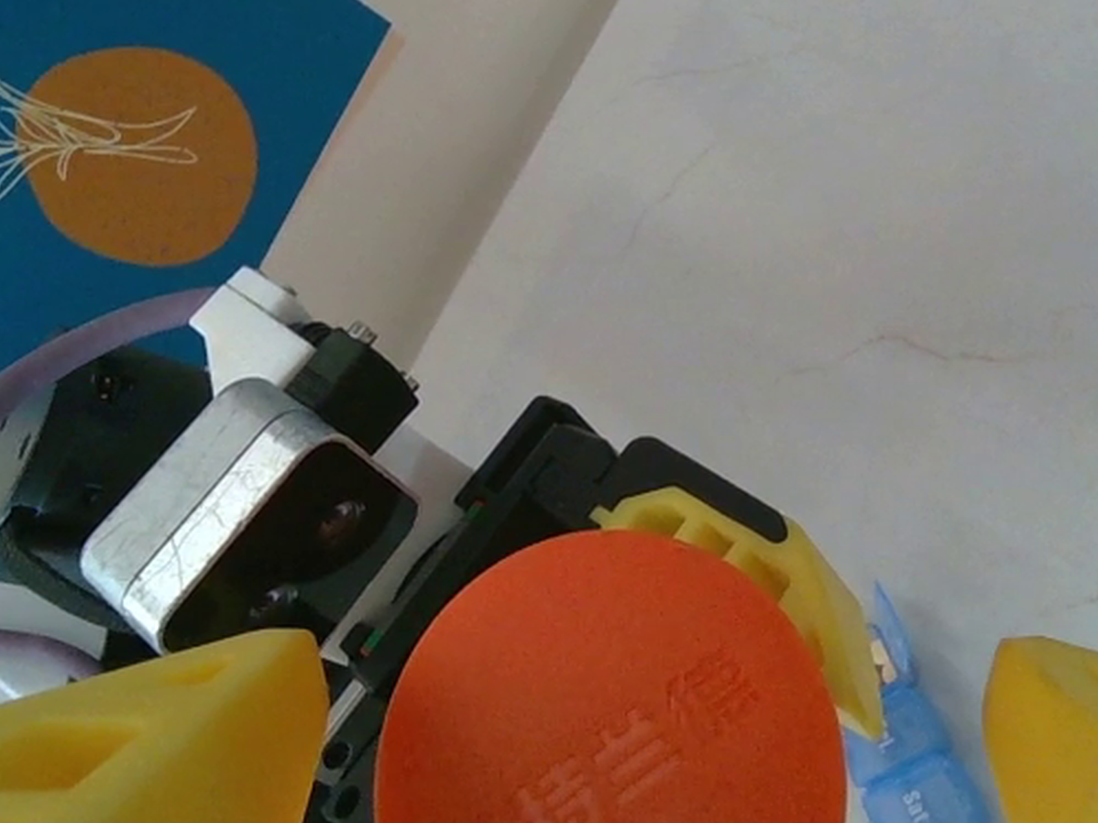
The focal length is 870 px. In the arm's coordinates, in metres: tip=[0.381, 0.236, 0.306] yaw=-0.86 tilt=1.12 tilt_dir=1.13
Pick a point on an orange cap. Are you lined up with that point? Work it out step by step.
Orange cap: at (610, 722)
Going straight down, the gripper lands at: (655, 674)
Gap right in the image ≈ -0.002 m
Gap up in the image ≈ -0.005 m
Image right, in the arm's axes = (cos(yaw), sin(yaw)) = (cos(-0.86), sin(-0.86)) = (0.652, -0.758)
Image up, in the arm's axes = (-sin(yaw), cos(yaw)) = (0.758, 0.652)
Move = gap right × image right + gap up × image up = -0.002 × (0.652, -0.758) + (-0.005) × (0.758, 0.652) = (-0.005, -0.002) m
Target = tip + move = (0.381, 0.236) + (-0.005, -0.002) = (0.376, 0.234) m
Length of the move = √((-0.005)² + (-0.002)²) = 0.005 m
Lined up (within 0.02 m)? 0.005 < 0.02, so yes
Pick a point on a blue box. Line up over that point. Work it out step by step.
Blue box: at (927, 804)
Going straight down, the gripper lands at: (655, 674)
Gap right in the image ≈ -0.091 m (as if seen from straight overhead; perspective puts the point's pixel right of the landing spot)
Gap up in the image ≈ -0.006 m
Image right, in the arm's axes = (cos(yaw), sin(yaw)) = (cos(-0.86), sin(-0.86)) = (0.652, -0.758)
Image up, in the arm's axes = (-sin(yaw), cos(yaw)) = (0.758, 0.652)
Move = gap right × image right + gap up × image up = -0.091 × (0.652, -0.758) + (-0.006) × (0.758, 0.652) = (-0.064, 0.065) m
Target = tip + move = (0.381, 0.236) + (-0.064, 0.065) = (0.317, 0.301) m
Length of the move = √((-0.064)² + 0.065²) = 0.091 m
Lined up to begin with (within 0.02 m)? 0.091 ≥ 0.02, so no
